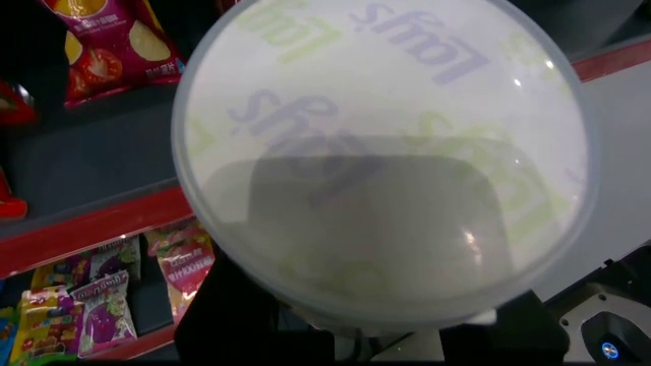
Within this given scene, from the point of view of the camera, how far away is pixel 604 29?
1.816 feet

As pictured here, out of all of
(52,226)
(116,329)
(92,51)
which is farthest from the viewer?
(116,329)

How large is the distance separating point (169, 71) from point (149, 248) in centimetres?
44.8

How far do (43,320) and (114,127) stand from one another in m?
0.49

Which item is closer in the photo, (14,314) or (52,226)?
(52,226)

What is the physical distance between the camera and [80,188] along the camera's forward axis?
0.35 meters

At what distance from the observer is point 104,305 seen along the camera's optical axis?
64.5 centimetres

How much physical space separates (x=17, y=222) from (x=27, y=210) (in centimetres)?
1.4

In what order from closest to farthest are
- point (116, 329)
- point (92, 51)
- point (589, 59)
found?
point (92, 51)
point (589, 59)
point (116, 329)

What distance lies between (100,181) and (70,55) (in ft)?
0.60

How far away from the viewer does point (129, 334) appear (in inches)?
24.98

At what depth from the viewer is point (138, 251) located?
0.73 metres

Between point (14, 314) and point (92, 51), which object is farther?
point (14, 314)

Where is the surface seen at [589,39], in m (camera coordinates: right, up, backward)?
(0.427, 0.240, -0.534)

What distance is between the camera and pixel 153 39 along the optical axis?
16.80 inches

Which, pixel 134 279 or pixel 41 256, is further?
pixel 134 279

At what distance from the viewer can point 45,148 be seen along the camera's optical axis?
391 mm

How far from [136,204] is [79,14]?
236mm

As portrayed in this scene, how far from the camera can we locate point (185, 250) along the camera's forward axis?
2.300ft

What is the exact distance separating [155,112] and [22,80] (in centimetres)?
20.5

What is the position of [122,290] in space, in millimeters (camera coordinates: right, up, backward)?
(-409, -207, -661)

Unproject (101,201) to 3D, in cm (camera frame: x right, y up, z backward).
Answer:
(-23.0, -1.5, -33.6)

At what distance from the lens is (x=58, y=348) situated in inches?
24.23
